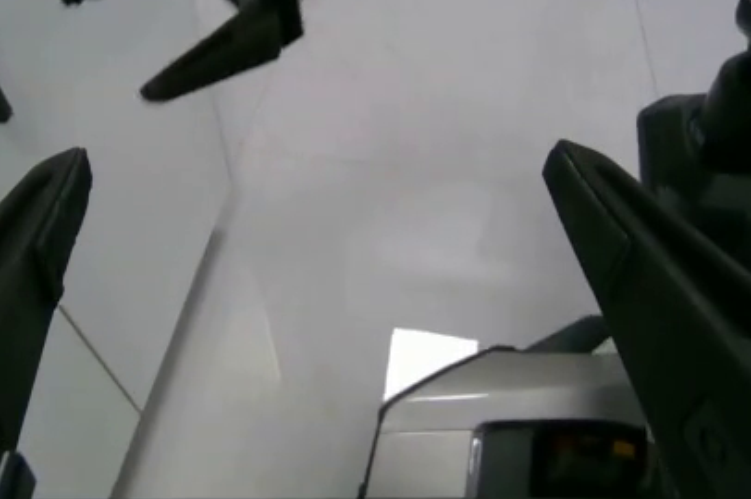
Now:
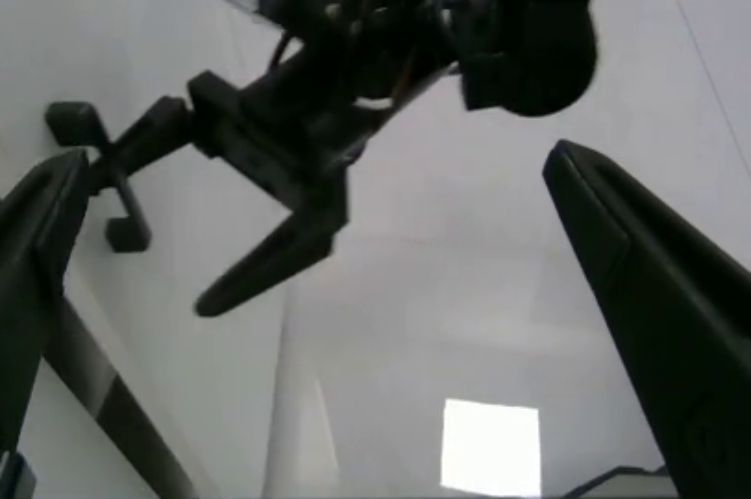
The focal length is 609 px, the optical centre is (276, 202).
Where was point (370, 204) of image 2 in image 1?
[317, 125]
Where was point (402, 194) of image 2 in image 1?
[348, 118]
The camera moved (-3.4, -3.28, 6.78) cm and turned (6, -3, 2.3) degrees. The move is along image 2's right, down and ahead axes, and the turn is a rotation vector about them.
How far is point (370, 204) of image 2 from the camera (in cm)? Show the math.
Match in image 1: (317, 125)
Lens distortion: small
Corrected for the turn = (317, 125) rotated by (-6, 3, -2.3) degrees = (347, 187)
Parallax in x = 347 - 370 = -23 px
Pixels from centre = 347 - 276 = 71 px
Depth = (focal length * move right - pixels from centre * move ahead) / parallax = (609 * (-3.4) - 71 * 6.78) / (-23) = (-2070.6 - 481.38) / (-23) = -2551.98 / (-23) = 111.0 cm
